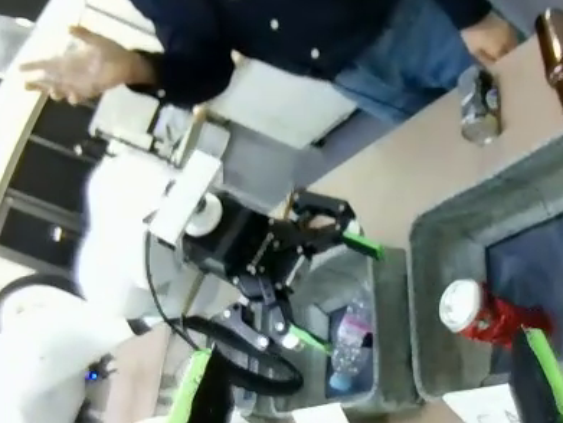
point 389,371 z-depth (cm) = 62
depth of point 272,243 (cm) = 47
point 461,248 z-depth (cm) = 63
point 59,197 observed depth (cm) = 574
